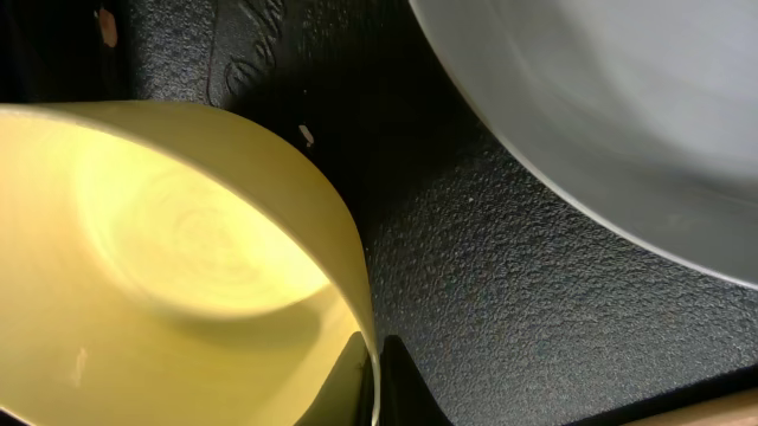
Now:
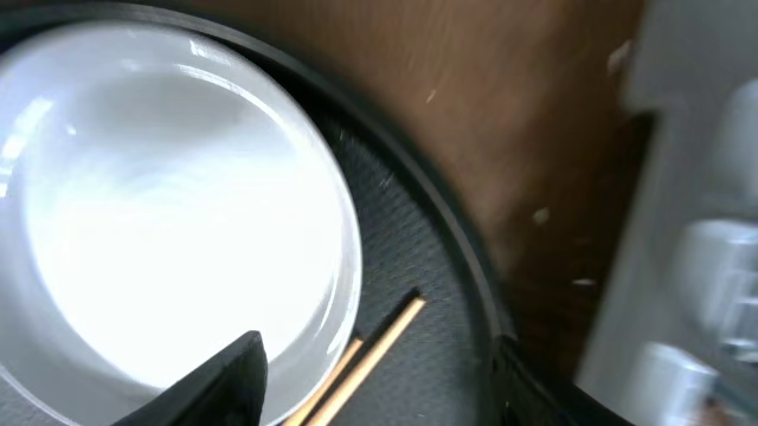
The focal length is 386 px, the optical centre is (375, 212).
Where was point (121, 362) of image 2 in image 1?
[613, 71]
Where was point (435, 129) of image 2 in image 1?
out of view
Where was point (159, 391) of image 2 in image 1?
[686, 152]
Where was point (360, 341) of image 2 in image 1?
out of view
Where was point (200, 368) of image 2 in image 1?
on the gripper
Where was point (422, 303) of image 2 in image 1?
out of view
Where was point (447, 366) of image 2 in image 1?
out of view
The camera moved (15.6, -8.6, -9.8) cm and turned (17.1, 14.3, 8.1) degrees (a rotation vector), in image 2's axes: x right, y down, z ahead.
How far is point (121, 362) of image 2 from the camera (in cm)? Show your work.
Same point in image 1: (613, 71)
Lens distortion: small
Without the rotation = (613, 71) rotated by (-17.1, -14.3, -8.1) degrees = (475, 179)
Disparity in x = 475 - 121 = 354 px
Pixels from centre = 475 - 375 = 100 px
Depth = (focal length · move right - pixels from centre · move ahead) / disparity = (386 · 15.6 - 100 · (-9.8)) / 354 = (6021.6 - (-980)) / 354 = 7001.6 / 354 = 19.8 cm
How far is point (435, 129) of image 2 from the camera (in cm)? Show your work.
Same point in image 1: out of view, so can't triangulate
Depth ≈ 17.2 cm
